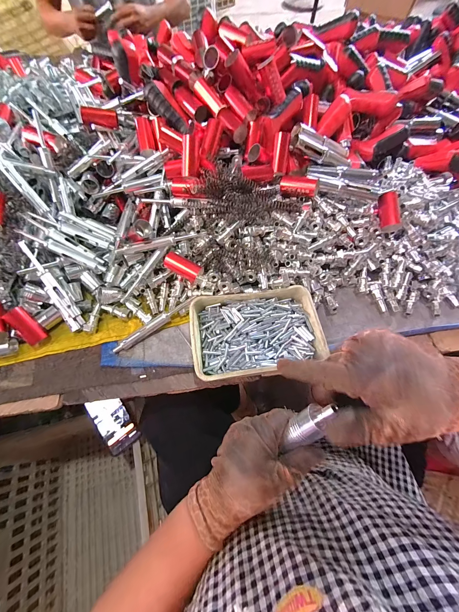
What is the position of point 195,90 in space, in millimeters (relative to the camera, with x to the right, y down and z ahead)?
(-61, -389, 445)

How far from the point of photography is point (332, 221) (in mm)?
437

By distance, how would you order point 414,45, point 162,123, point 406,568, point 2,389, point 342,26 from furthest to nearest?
point 414,45 > point 342,26 > point 162,123 > point 2,389 > point 406,568

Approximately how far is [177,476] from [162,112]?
66.8 cm

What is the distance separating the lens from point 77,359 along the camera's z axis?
400 millimetres

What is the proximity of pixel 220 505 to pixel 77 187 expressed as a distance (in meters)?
0.539

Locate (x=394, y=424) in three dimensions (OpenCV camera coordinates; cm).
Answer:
(13.2, 9.5, 19.8)

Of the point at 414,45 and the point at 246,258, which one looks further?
the point at 414,45

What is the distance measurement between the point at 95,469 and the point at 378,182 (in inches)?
45.63

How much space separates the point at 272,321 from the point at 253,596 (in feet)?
0.987

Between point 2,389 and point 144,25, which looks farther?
point 144,25

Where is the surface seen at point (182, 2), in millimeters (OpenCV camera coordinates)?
(-193, -1240, 1007)

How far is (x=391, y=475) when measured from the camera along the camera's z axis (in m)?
0.393

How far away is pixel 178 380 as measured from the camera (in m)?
0.388

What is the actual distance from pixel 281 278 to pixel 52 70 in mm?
908

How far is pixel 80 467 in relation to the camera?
82.5 cm

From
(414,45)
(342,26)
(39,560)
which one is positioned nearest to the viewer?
(342,26)

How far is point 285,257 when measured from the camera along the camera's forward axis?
43.8cm

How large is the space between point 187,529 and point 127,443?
405 millimetres

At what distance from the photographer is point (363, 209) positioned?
1.439 feet

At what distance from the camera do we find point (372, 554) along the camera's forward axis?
0.202 metres

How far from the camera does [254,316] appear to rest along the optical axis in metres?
0.405
